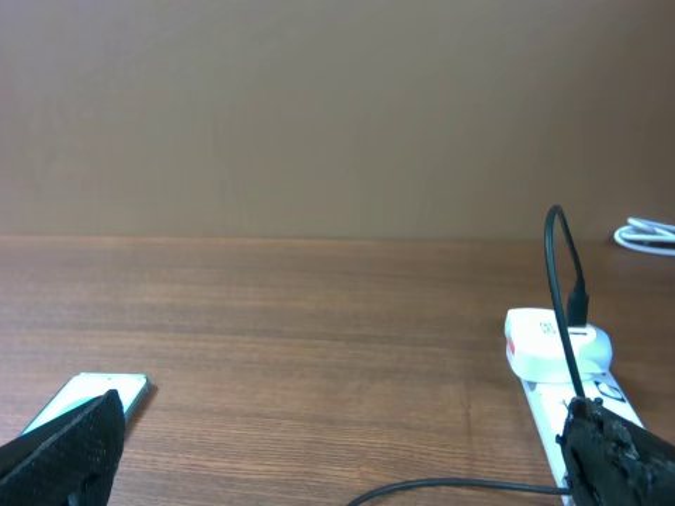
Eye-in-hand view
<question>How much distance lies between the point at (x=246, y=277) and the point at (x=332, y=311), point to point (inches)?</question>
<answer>5.2</answer>
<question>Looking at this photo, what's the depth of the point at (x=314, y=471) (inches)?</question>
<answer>11.9</answer>
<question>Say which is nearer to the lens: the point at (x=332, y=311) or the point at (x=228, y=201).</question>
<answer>point at (x=332, y=311)</answer>
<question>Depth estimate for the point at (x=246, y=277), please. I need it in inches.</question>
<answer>21.8</answer>
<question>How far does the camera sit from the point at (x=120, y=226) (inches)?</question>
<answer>26.6</answer>
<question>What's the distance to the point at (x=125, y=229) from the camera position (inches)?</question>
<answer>26.7</answer>
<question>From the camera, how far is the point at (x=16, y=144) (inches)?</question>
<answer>25.0</answer>
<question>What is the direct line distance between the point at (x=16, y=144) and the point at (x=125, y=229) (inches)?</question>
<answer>7.2</answer>
